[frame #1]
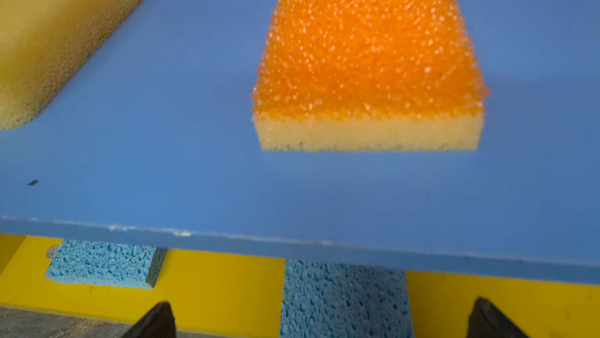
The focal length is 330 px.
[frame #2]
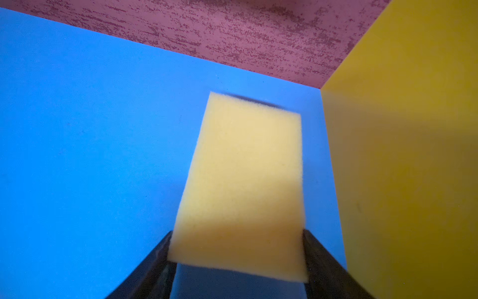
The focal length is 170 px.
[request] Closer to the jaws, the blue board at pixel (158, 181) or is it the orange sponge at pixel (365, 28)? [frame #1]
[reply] the blue board
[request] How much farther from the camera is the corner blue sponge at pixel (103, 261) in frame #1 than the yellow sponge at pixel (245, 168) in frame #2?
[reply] 12.4cm
